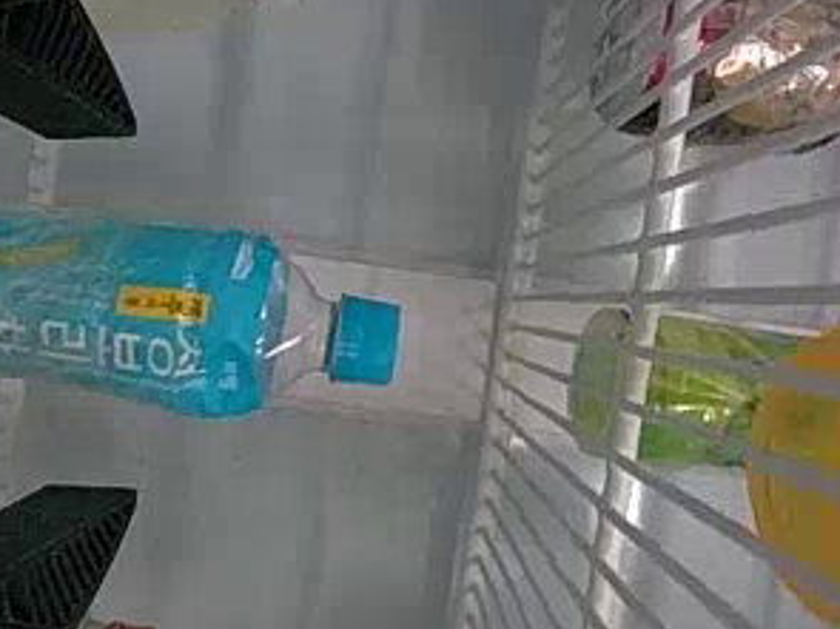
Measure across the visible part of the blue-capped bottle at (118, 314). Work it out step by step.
Physical span ≈ 5.6 cm
Edges: (108, 391), (130, 224)
Apparent span = √((130 - 108)² + (391 - 224)²) = 168 px
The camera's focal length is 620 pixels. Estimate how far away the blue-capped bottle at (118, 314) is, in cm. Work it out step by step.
Distance = focal length · physical span / apparent span = 620 · 5.6 / 168 = 20.7 cm
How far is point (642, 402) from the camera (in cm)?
19.6
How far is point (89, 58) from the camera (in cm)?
15.6
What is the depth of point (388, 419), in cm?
37.9
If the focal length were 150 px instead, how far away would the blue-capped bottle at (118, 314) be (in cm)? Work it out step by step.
Distance = focal length · physical span / apparent span = 150 · 5.6 / 168 = 5.0 cm
